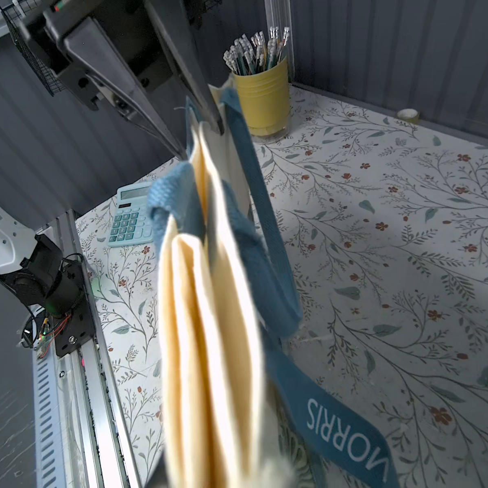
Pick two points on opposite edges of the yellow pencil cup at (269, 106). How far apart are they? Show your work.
Physical size ≈ 12.5 cm
Endpoints: (261, 73), (277, 132)
Apparent size = sqrt((277 - 261)^2 + (132 - 73)^2) = 61 px
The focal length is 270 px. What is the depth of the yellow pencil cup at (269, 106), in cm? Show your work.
Distance = focal length * physical size / apparent size = 270 * 12.5 / 61 = 55.3 cm
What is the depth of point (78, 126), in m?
0.659
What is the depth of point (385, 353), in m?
0.328
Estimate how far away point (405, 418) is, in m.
0.288
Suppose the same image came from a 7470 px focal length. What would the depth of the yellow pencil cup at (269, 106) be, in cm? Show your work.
Distance = focal length * physical size / apparent size = 7470 * 12.5 / 61 = 1530.7 cm
